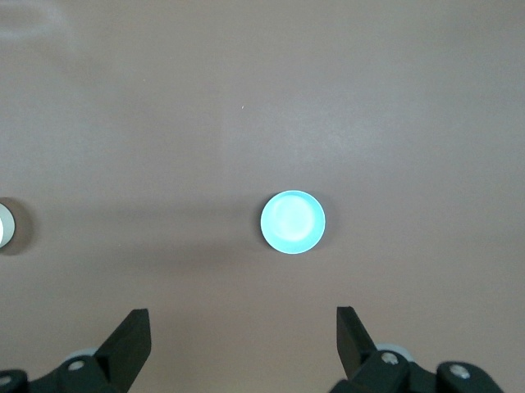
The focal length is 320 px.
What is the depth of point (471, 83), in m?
0.591
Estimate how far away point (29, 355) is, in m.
0.641
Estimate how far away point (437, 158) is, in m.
0.606
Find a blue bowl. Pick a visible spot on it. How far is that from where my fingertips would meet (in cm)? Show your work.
Where the fingertips would meet: pixel (243, 313), depth ≈ 16.4 cm
Blue bowl: pixel (294, 222), depth ≈ 61.2 cm
Forward = object depth − fingertip depth = 61.2 − 16.4 = 44.8 cm
Right of the fingertips ≈ 6.7 cm
Down from the fingertips ≈ -1.2 cm
Distance = √(forward² + right² + down²) = √(44.8² + 6.7² + (-1.2)²) = 45.3 cm
